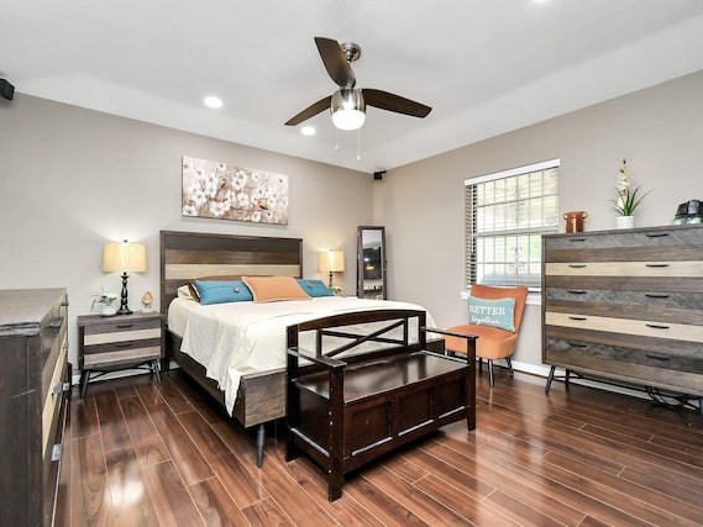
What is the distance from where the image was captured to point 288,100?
12.1 ft

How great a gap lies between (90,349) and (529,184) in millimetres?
4739

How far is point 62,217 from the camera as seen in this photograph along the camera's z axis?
3.39 m

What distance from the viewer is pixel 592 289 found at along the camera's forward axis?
10.0ft

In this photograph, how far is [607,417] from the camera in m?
2.78

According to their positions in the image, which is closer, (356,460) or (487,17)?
(356,460)

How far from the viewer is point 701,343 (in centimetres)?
251

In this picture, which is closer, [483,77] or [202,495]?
[202,495]

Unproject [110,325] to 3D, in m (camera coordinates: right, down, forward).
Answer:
(-2.22, 0.57, 3.23)

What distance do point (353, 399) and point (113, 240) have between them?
320 centimetres

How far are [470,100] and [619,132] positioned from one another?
1403mm

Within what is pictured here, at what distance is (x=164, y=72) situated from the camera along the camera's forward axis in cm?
313

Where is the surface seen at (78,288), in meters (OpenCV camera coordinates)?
(-2.69, 0.24, 3.46)

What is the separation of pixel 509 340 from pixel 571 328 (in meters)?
0.59

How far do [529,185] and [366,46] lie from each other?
2.44m

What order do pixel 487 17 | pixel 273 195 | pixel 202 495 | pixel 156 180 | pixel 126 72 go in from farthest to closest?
pixel 273 195
pixel 156 180
pixel 126 72
pixel 487 17
pixel 202 495

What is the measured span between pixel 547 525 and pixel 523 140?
145 inches

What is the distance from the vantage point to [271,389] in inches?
85.2

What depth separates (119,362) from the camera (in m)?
3.25

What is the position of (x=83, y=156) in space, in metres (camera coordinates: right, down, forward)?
(-2.67, -1.07, 3.49)

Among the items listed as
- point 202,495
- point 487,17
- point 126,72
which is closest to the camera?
point 202,495

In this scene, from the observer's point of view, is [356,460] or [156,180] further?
[156,180]

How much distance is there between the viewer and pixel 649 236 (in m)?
2.75
